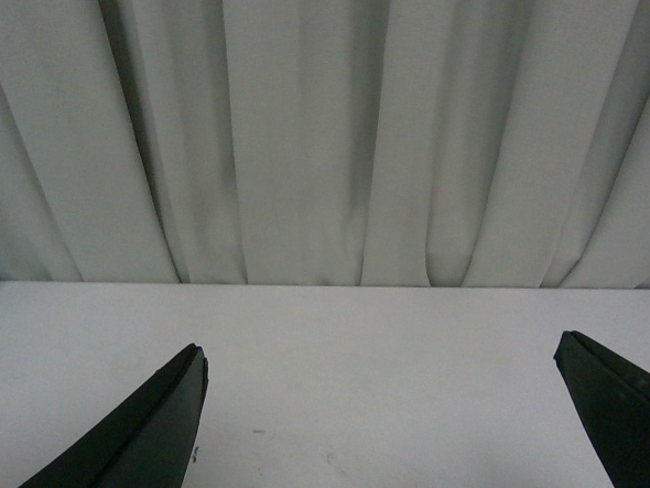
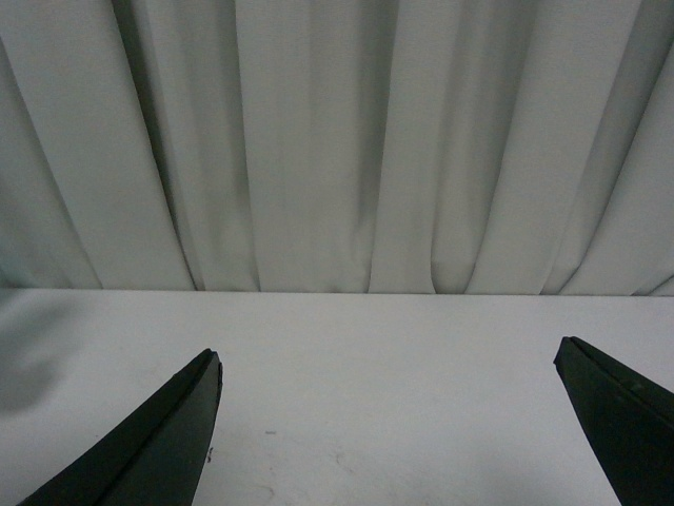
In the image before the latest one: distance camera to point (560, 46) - 37.9 cm
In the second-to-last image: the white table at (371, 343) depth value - 47.7 cm
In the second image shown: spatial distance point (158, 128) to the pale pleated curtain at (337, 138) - 19.0 cm
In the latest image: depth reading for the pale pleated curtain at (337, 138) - 43.3 cm
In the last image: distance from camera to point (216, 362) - 9.7 cm
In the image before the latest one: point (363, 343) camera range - 47.7 cm
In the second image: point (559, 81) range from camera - 38.6 cm
